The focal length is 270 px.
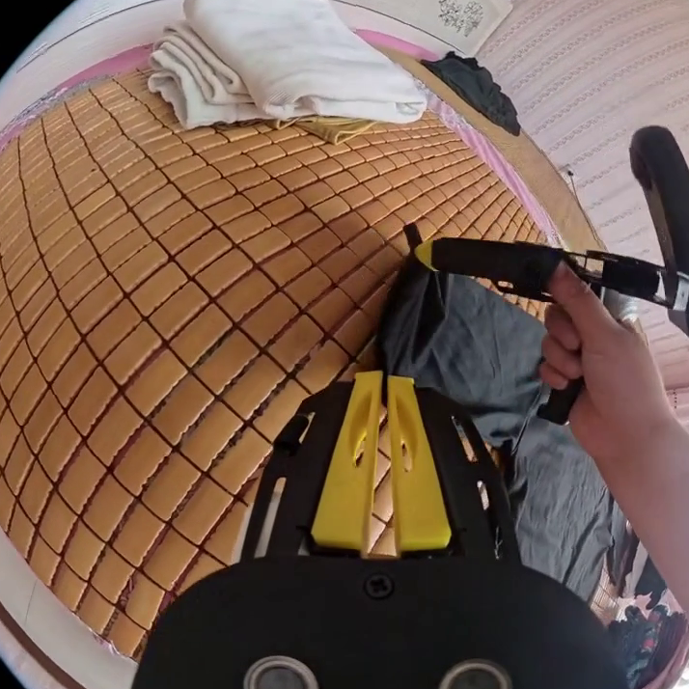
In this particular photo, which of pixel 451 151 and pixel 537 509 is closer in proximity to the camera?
pixel 537 509

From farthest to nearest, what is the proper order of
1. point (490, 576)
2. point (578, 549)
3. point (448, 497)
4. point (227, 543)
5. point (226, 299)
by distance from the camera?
point (578, 549), point (226, 299), point (227, 543), point (448, 497), point (490, 576)

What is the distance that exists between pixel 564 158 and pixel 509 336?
177.3 centimetres

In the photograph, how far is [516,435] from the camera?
0.983ft

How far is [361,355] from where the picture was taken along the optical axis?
9.60 inches

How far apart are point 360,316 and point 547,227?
0.737 m

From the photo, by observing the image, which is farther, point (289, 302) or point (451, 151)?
point (451, 151)

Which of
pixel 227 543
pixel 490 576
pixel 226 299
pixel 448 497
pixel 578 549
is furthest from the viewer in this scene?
pixel 578 549

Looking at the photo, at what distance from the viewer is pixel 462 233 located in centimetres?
37.6

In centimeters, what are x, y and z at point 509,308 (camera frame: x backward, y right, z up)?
(-35.2, 24.1, 5.9)

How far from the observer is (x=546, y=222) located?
618mm

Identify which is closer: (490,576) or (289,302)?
(490,576)

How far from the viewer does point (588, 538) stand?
31.6 cm

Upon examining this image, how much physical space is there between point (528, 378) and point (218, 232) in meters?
0.423

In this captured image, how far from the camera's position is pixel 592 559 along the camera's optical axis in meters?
0.301

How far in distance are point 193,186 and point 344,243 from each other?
17.3 centimetres

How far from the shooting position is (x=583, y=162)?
3.333 feet

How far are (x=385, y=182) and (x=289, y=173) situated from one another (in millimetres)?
133

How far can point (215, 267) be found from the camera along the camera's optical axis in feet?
0.718

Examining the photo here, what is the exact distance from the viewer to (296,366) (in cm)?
22.0

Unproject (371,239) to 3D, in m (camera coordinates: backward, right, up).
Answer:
(-0.294, 0.027, 0.118)

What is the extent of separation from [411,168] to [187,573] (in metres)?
0.551

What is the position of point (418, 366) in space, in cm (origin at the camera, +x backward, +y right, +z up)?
(-26.0, 7.3, -2.1)
